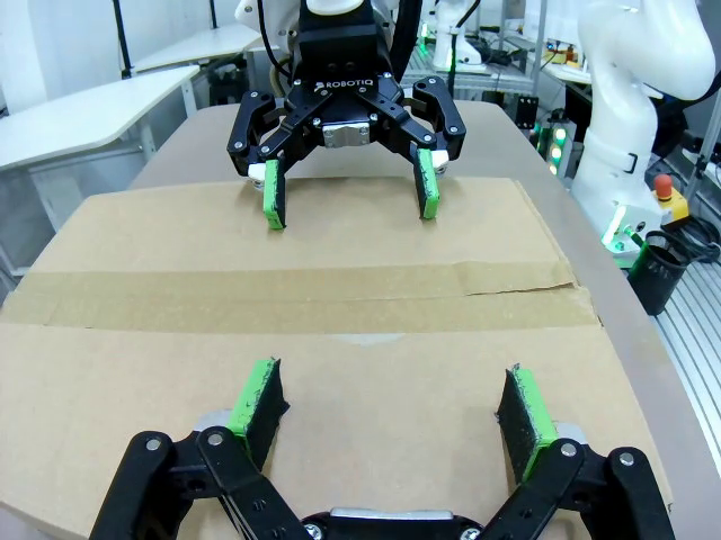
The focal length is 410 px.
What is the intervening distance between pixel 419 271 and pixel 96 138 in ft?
2.725

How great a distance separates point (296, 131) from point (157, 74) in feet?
3.887

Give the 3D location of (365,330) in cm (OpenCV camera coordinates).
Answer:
(0.2, 2.4, 18.0)

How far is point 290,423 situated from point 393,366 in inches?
1.91

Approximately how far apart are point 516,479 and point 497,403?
0.130ft

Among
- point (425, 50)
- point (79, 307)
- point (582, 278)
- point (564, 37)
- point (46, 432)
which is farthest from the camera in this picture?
point (425, 50)

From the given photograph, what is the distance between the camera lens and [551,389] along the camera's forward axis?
0.495 ft

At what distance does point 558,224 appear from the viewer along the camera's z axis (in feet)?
1.386

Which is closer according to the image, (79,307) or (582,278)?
(79,307)

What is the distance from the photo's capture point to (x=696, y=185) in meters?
0.667

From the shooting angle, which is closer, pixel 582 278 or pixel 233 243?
pixel 233 243

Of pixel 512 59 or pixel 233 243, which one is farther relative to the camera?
pixel 512 59

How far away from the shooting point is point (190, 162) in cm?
55.4

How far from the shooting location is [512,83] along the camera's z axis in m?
1.402

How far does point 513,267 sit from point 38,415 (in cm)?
24.9

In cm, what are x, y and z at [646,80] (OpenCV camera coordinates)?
(39.2, -26.9, 41.6)

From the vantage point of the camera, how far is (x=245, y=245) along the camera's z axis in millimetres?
228

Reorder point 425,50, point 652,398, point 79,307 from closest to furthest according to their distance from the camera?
point 79,307 → point 652,398 → point 425,50

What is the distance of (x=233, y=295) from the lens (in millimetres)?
198

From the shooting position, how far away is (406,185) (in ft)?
0.907

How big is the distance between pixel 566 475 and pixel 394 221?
184mm

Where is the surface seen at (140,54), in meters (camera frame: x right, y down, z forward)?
(-1.152, -1.158, 1.691)

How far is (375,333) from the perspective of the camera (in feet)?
0.586
